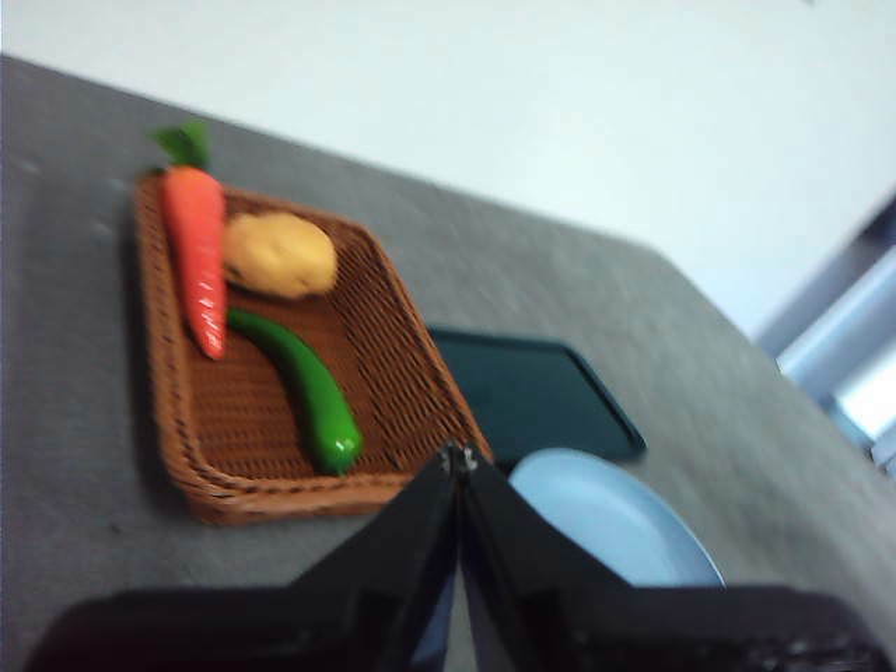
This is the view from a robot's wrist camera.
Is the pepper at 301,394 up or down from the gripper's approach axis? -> down
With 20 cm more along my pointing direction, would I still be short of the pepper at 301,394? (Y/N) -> Y
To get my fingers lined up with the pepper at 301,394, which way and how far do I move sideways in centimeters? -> left: 9.9
